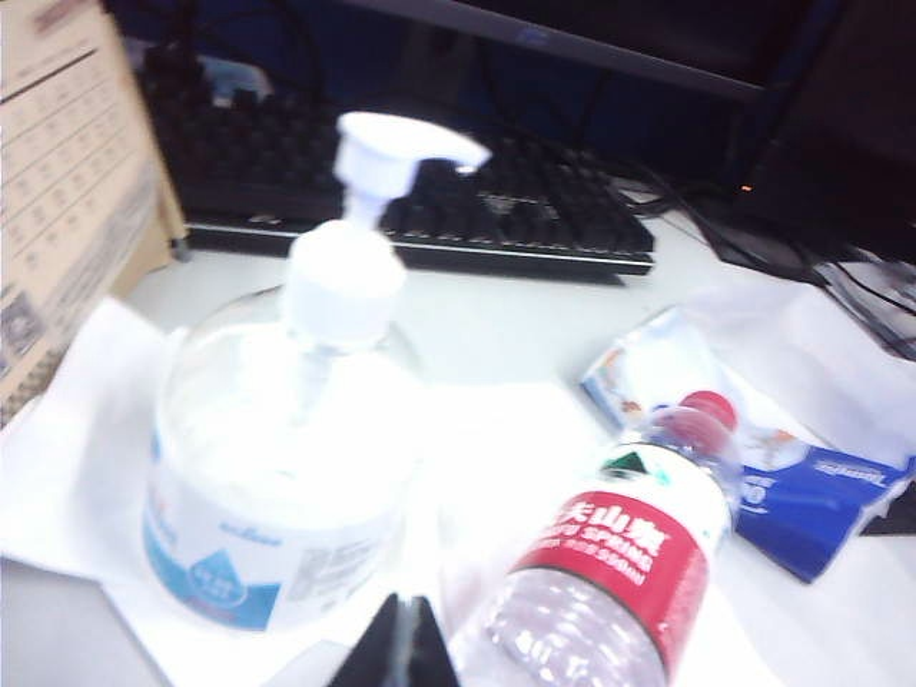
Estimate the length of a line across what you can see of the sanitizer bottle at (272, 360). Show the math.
Physical size ≈ 6.9 cm
Edges: (185, 340), (415, 394)
Size in pixels = √((415 − 185)² + (394 − 340)²) = 236 px
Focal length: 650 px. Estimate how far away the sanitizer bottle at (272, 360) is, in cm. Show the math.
Distance = focal length × physical size ÷ size in pixels = 650 × 6.9 ÷ 236 = 19.0 cm
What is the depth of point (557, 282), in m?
0.491
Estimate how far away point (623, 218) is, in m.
0.509
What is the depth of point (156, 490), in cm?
19.1
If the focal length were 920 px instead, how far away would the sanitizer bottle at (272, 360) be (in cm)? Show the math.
Distance = focal length × physical size ÷ size in pixels = 920 × 6.9 ÷ 236 = 26.9 cm
